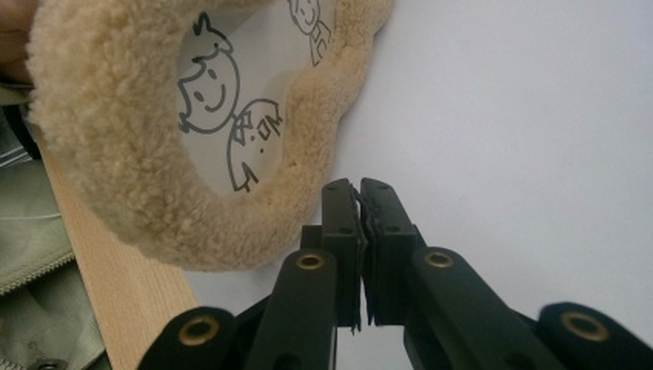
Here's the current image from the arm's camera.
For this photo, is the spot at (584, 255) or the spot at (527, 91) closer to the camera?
the spot at (584, 255)
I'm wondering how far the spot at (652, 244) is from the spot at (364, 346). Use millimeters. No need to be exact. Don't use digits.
one hundred fifty-one millimetres
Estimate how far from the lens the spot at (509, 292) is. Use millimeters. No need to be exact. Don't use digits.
one hundred fifty-seven millimetres
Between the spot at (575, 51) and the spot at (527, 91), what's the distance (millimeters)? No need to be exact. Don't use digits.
fifty-seven millimetres
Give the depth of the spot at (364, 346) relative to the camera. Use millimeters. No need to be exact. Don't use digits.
one hundred fifty millimetres
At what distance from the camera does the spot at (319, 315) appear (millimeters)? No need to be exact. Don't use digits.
fifty-six millimetres
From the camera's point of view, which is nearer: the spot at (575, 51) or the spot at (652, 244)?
the spot at (652, 244)
